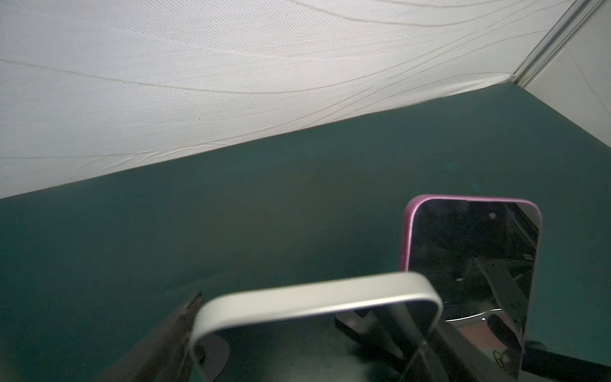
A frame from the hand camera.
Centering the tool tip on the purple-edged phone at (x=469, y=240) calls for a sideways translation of 3.4 in right.
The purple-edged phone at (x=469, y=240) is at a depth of 4.2 in.
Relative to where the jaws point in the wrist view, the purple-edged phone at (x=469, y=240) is 0.6 in up.
